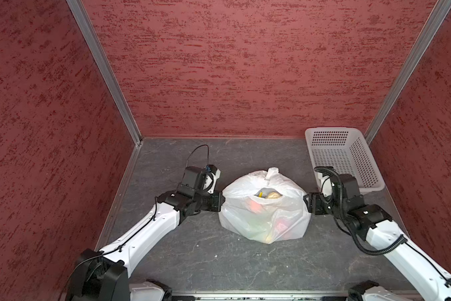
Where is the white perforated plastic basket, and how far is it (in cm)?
(346, 150), 118.2 cm
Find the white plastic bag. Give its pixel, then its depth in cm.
(268, 206), 93.0 cm
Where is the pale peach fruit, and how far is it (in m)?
(267, 193), 0.999 m
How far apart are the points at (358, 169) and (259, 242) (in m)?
0.58
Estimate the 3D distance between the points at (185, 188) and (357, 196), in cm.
45.4
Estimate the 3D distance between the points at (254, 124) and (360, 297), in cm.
81.4
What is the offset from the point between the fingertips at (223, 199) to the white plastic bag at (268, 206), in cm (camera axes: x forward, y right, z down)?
7.5, 16.9, 4.0
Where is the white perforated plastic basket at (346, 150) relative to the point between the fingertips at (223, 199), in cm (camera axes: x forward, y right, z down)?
32.8, 58.2, -19.1
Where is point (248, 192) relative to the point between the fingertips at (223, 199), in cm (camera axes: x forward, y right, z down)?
1.0, 9.0, -2.4
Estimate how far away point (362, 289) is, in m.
0.66
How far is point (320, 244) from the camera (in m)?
0.90
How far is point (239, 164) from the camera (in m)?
1.14
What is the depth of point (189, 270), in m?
0.83
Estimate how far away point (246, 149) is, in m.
1.21
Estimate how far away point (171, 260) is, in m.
0.85
